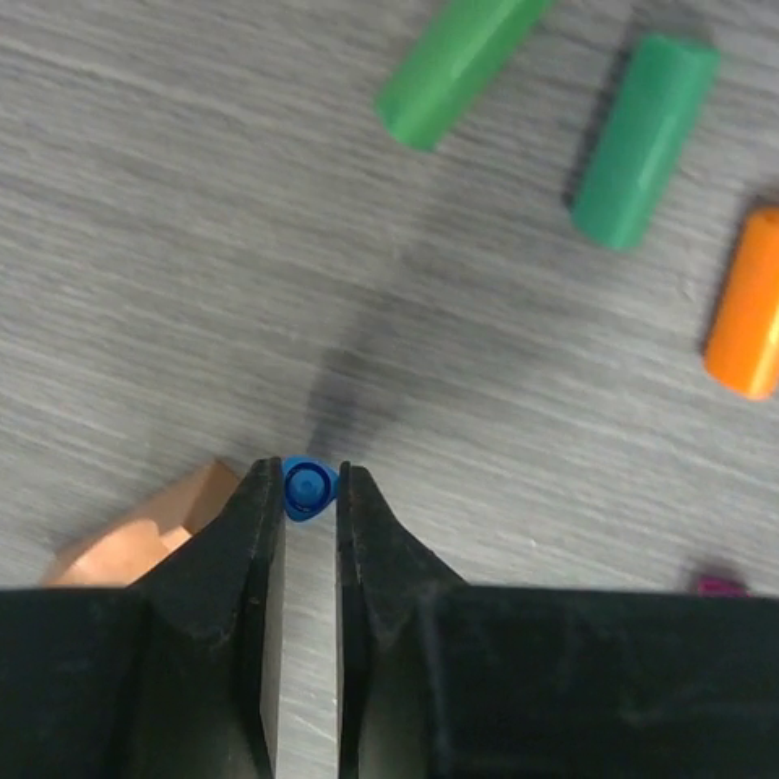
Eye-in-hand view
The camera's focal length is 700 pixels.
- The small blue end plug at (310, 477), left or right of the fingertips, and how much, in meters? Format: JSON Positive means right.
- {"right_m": 0.001}
